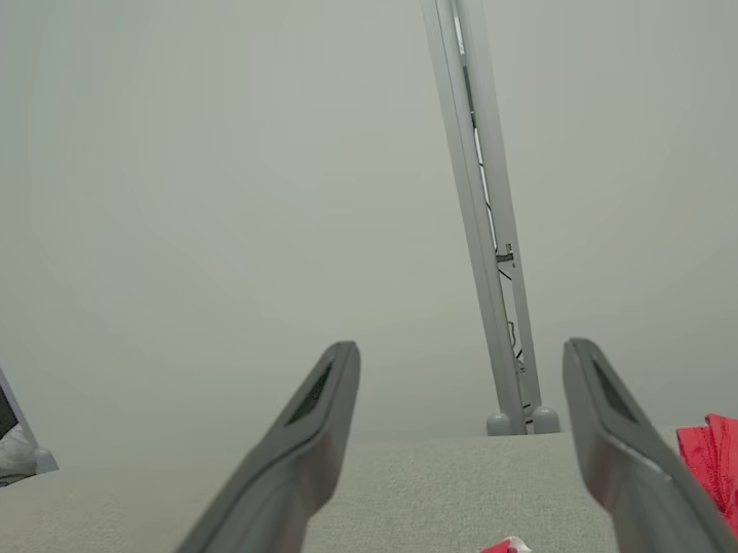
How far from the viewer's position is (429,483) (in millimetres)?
424

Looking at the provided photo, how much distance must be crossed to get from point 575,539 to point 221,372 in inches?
29.30

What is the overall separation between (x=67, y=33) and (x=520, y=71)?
0.721 meters

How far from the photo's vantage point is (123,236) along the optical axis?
94.9 cm

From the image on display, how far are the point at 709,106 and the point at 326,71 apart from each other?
51.8cm

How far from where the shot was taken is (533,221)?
694 mm

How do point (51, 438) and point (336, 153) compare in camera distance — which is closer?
point (336, 153)

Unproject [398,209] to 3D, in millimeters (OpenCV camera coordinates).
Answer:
(46, -99, 760)

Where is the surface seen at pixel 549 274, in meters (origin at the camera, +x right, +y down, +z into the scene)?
(0.260, -0.005, 0.699)

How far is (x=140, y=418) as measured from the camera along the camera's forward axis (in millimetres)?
1032

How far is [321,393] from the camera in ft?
0.325

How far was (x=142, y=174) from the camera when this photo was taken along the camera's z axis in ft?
2.977

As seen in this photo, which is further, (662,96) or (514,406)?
(514,406)

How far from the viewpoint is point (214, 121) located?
2.758 feet

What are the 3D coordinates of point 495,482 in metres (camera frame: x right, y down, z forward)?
(0.105, 0.173, 0.401)

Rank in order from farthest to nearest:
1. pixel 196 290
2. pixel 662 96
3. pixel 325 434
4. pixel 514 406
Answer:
1. pixel 196 290
2. pixel 514 406
3. pixel 662 96
4. pixel 325 434

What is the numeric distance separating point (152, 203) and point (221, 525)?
3.005 feet

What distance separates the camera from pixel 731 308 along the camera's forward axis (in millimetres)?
610

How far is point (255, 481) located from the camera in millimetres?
80

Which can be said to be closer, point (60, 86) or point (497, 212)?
point (497, 212)

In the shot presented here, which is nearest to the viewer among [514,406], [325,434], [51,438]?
[325,434]

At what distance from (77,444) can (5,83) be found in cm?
68.8

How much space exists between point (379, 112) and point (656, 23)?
37.8cm
